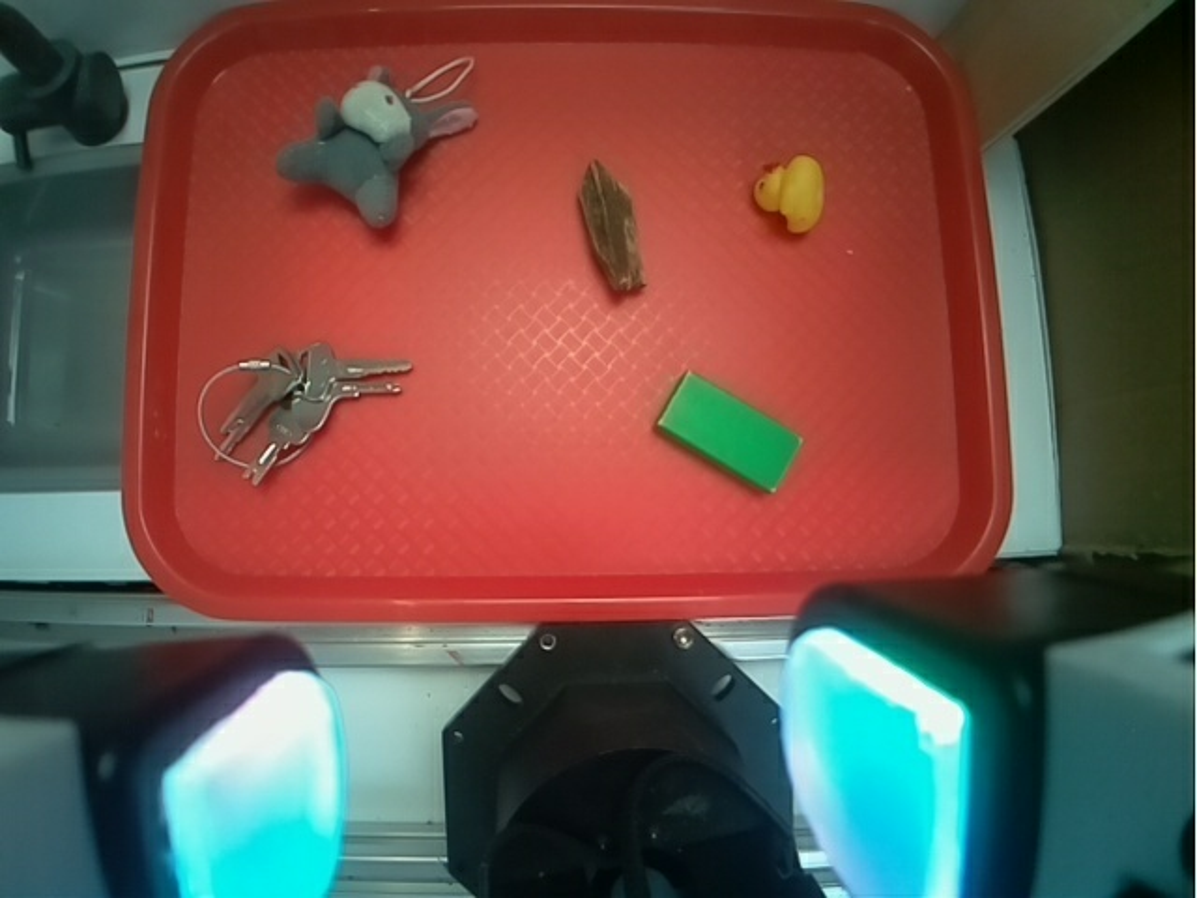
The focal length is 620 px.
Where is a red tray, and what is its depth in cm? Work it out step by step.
Pixel: (563, 564)
Edges: (131, 311), (995, 311)
Apparent size = 995 − 131 = 864 px
Physical size ≈ 40.9 cm
Distance from the camera = focal length × physical size ÷ apparent size = 620 × 40.9 ÷ 864 = 29.3 cm
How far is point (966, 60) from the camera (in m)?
0.285
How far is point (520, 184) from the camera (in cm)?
29.5
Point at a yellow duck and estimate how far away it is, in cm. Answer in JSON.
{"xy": [790, 193], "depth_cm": 27.5}
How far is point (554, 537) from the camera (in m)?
0.283
